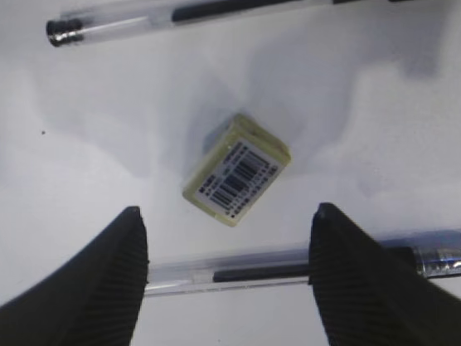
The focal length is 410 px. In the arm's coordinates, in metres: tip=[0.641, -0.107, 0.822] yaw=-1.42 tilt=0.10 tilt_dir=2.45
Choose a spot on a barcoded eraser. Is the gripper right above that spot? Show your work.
Barcoded eraser: pixel (237, 168)
Spot straight below the gripper: (228, 190)
Gap right in the picture ≈ 0.003 m
Gap up in the picture ≈ 0.008 m
Picture right, in the arm's axes = (cos(yaw), sin(yaw)) = (cos(-1.42), sin(-1.42)) = (0.150, -0.989)
Picture up, in the arm's axes = (-sin(yaw), cos(yaw)) = (0.989, 0.150)
Move = gap right * picture right + gap up * picture up = 0.003 * (0.150, -0.989) + 0.008 * (0.989, 0.150) = (0.008, -0.002) m
Goal = tip + move = (0.641, -0.107) + (0.008, -0.002) = (0.649, -0.109) m
Distance to move = sqrt(0.008^2 + (-0.002)^2) = 0.008 m
Lined up (within 0.02 m)? 0.008 < 0.02, so yes
